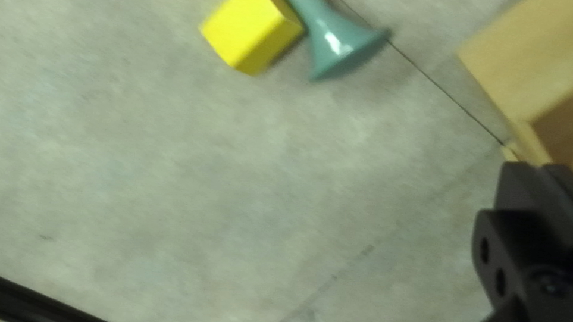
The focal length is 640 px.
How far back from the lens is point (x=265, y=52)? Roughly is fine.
Its depth is about 35 centimeters.

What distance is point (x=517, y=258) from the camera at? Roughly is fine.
It's about 13 centimeters away.

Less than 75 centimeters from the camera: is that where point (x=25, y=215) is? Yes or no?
Yes

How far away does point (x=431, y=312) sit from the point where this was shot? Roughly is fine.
I'd estimate 55 centimeters.

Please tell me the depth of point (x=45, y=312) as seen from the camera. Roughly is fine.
It's about 47 centimeters away.

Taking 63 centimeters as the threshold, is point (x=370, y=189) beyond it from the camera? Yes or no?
No

